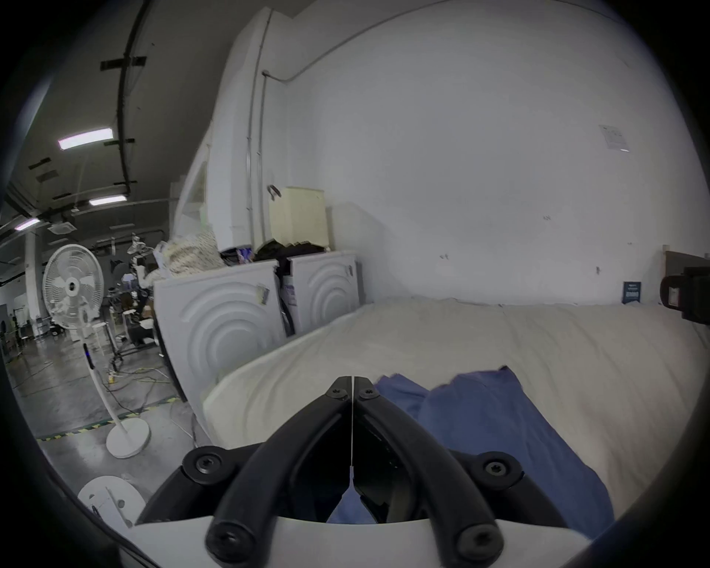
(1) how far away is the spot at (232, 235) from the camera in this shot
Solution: Estimated at 1.60 meters.
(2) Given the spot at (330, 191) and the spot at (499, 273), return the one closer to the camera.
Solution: It looks like the spot at (499, 273) is nearer.
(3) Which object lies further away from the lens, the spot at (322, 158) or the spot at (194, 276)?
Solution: Farther: the spot at (322, 158)
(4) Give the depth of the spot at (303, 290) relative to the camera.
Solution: That's 1.09 meters.
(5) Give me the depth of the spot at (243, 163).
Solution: It's roughly 1.58 meters from the lens.
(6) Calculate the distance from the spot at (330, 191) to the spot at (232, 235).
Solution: Around 0.93 meters, point to point.
